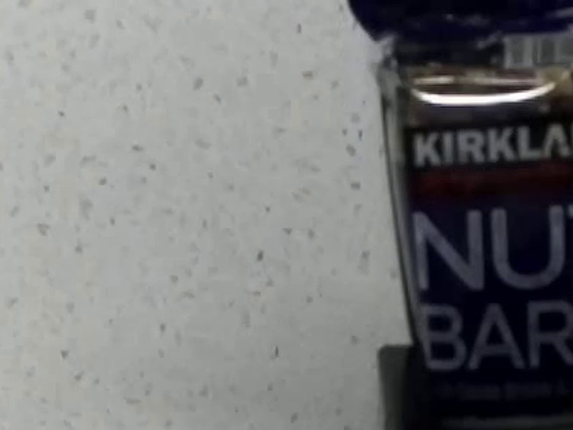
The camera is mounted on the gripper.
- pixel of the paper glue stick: Not visible.
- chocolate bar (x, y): (505, 273)
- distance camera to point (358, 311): 11.7 inches.
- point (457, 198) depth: 5.5 inches.
